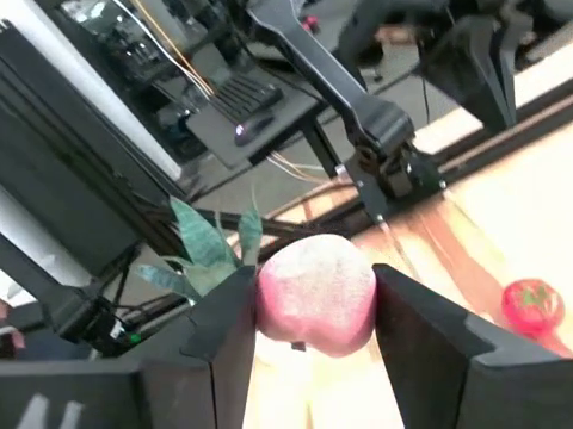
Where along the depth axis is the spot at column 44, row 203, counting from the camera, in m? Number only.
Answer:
2.701
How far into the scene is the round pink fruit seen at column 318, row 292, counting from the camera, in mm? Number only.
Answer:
94
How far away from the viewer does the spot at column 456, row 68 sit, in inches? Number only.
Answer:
11.7
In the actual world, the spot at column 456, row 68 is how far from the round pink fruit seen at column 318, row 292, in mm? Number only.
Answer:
272
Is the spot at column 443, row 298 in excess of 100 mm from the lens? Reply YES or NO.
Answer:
NO
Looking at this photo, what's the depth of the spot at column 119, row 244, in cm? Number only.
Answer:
301.0
